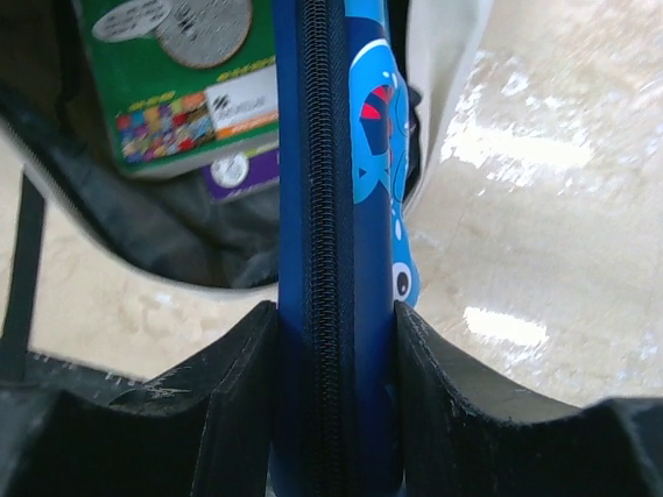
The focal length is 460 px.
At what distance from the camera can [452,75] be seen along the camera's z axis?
0.305 meters

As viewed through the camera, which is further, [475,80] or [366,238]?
[475,80]

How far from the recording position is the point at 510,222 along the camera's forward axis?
31.0 cm

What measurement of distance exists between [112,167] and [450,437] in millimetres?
241

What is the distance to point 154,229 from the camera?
0.257 meters

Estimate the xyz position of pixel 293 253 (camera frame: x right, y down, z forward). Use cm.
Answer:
(-1.0, 0.1, 12.4)

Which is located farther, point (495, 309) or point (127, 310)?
point (127, 310)

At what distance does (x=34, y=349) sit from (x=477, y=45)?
0.419m

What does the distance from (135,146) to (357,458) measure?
209 millimetres

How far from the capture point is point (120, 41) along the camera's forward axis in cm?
24.2

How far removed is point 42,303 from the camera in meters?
0.380

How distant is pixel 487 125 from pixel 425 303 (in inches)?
5.09

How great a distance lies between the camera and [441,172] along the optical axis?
12.38 inches

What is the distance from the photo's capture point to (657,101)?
28.6 centimetres

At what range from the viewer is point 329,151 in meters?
0.125

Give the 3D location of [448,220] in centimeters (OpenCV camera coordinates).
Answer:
(8.1, -1.9, 31.8)

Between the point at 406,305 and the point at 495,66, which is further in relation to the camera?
the point at 495,66
